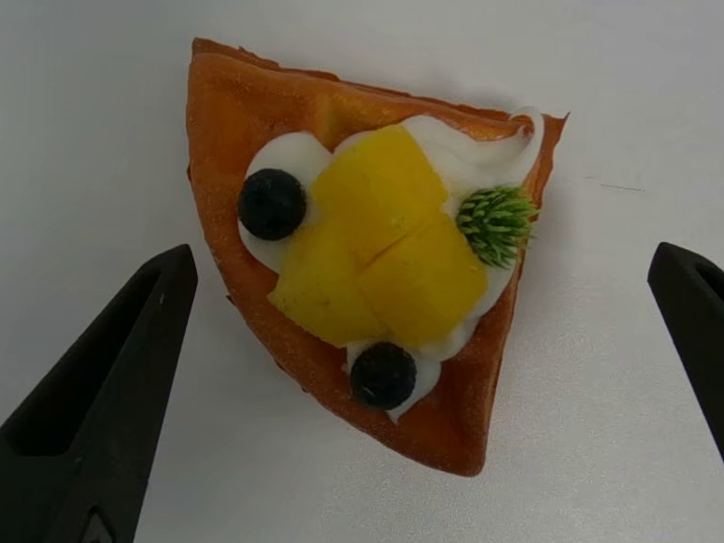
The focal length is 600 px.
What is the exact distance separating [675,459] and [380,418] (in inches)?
3.54

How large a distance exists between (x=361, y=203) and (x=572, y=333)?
83 mm

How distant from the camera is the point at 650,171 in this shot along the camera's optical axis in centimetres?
16.0

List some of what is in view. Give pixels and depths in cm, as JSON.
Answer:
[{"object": "orange-brown wedge-shaped triangle bread", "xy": [363, 255], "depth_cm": 11.0}]

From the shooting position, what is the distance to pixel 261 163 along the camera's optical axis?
11.9 cm

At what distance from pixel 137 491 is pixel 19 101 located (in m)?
0.12

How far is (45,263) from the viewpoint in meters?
0.16

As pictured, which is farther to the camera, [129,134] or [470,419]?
[129,134]

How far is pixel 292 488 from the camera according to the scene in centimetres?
16.1

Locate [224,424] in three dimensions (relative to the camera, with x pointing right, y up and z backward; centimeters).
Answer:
(-3.6, -4.1, -16.1)

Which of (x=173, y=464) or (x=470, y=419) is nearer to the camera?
(x=470, y=419)

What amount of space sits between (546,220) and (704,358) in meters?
0.07

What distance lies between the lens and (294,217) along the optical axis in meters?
0.11

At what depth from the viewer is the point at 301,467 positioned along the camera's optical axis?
161 mm

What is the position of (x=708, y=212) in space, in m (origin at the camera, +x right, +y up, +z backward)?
(0.095, 0.016, -0.160)

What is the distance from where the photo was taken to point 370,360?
11.6 cm

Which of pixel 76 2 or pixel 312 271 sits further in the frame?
pixel 76 2

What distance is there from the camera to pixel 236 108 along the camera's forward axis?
126 mm
